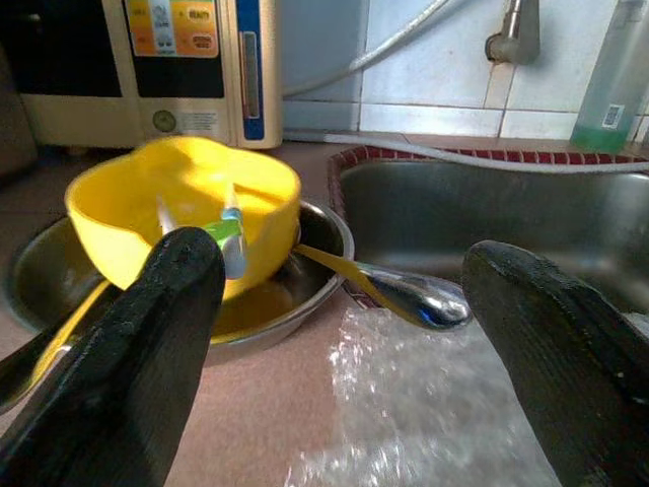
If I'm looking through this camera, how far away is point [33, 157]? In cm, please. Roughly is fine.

The z-distance from the camera to point [33, 157] is 34 cm.

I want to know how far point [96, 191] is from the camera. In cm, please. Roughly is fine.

The depth of point [96, 191] is 20 cm.

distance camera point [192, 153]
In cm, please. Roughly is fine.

From the lens, point [192, 153] is about 24 cm away.

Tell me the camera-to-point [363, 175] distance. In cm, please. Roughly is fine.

Point [363, 175] is at a depth of 45 cm.

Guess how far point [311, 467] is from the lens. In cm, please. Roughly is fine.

In camera coordinates, point [311, 467] has a depth of 13 cm.

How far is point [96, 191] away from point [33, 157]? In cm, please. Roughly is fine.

A straight line from point [96, 191] to point [33, 157] would be 20 cm long.

